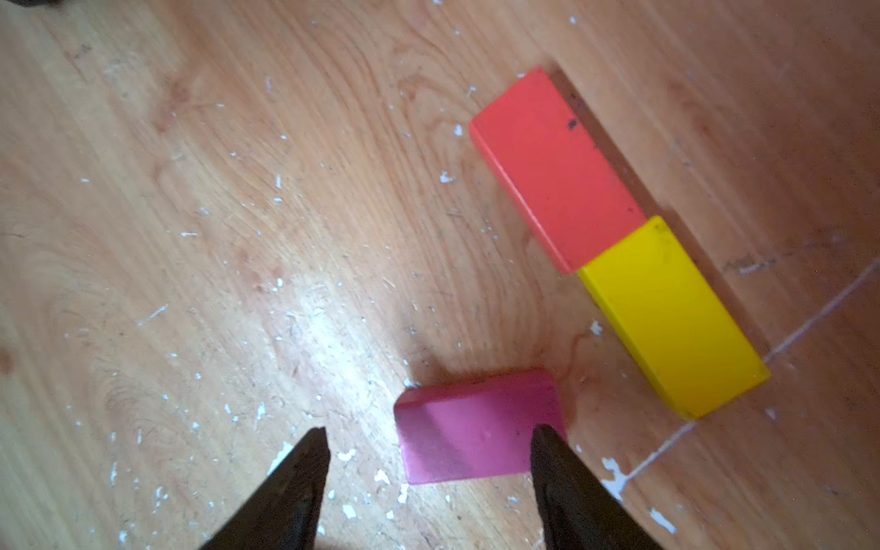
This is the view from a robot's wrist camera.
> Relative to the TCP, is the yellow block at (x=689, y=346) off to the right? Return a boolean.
true
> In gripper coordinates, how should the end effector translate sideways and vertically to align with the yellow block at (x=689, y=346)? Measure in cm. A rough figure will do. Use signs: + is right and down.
8, -2
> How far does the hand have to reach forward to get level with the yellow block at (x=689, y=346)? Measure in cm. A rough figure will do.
2
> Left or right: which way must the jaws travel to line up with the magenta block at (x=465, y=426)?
right
